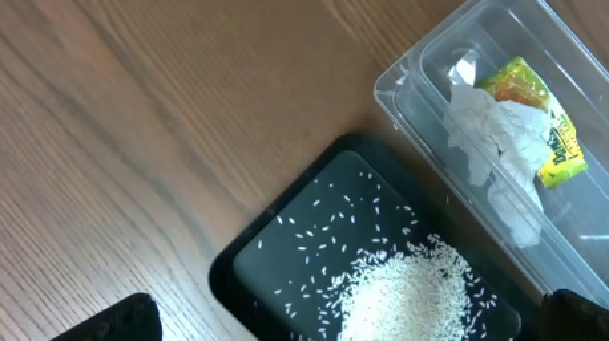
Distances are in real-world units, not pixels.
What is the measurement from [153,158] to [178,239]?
76 millimetres

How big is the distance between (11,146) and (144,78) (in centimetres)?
12.4

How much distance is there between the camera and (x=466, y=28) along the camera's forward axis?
381 mm

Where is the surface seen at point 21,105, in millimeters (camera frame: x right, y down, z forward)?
(-246, -57, 401)

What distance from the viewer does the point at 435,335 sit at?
0.396m

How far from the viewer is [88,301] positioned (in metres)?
0.385

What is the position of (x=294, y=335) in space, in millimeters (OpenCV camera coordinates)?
(-8, 147, 389)

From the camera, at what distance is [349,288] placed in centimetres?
39.6

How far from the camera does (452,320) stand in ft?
1.306

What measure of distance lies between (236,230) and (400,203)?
155mm

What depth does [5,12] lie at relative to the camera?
1.345 ft

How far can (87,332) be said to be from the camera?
0.077 metres

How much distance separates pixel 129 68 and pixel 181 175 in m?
0.111

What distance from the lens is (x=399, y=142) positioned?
0.417 m

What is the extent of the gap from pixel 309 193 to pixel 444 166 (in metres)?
0.136

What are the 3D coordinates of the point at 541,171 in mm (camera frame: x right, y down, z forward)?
(232, 1, 400)

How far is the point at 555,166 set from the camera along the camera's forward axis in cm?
39.6

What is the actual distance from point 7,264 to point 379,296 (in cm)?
31.9

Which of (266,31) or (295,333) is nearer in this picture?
(295,333)
